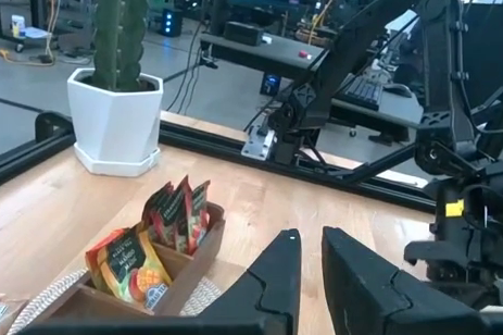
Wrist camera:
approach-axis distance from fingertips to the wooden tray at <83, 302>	0.139 m
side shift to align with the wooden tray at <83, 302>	0.170 m to the left
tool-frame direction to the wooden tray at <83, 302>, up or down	down
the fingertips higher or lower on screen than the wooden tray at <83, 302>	higher
